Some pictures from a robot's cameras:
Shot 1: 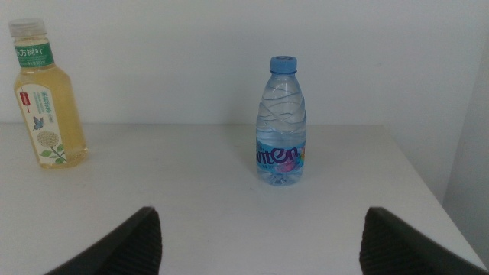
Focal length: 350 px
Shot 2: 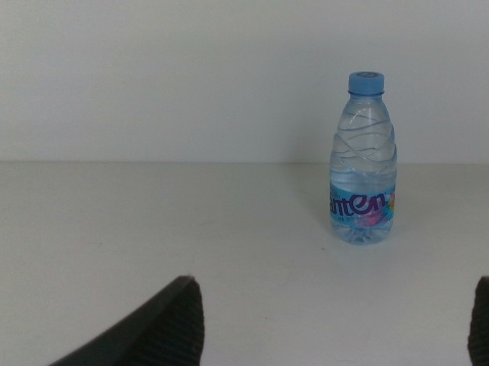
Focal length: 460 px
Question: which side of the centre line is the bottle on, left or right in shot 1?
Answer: Left.

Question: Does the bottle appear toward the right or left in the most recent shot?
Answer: Right.

